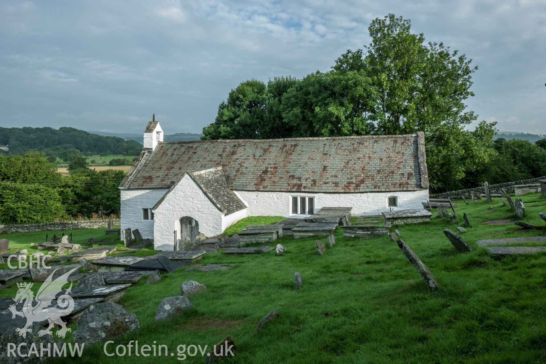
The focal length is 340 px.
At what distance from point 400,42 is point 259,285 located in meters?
34.8

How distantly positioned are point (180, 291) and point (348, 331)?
654 centimetres

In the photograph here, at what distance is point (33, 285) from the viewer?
15344 millimetres

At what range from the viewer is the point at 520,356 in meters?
4.91

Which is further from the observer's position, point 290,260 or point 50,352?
point 290,260

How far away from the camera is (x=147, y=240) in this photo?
28.0 m

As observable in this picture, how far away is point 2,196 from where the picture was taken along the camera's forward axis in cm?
4784

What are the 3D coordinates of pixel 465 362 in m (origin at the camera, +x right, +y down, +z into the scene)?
(2.93, 2.73, 5.11)

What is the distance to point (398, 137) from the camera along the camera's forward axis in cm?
2966

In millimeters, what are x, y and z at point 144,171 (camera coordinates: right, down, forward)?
(-12383, -1003, 32594)

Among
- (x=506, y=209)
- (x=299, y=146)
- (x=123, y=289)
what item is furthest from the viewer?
(x=299, y=146)

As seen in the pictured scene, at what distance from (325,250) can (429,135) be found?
27.2m

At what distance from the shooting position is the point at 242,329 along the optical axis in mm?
7625

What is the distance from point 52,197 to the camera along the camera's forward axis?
50.5 metres

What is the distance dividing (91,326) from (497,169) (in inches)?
2148

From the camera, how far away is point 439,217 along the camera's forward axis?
1794 cm

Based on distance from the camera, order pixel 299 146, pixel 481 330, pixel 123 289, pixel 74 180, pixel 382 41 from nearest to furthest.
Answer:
pixel 481 330 → pixel 123 289 → pixel 299 146 → pixel 382 41 → pixel 74 180

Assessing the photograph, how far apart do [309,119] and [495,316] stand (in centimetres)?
3412

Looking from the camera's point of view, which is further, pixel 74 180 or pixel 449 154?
pixel 74 180

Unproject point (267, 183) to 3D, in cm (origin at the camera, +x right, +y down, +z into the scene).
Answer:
(-49, 13, 2862)

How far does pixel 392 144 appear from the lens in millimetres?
29234

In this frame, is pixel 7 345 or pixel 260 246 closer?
pixel 7 345

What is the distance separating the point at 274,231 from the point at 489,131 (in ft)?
102
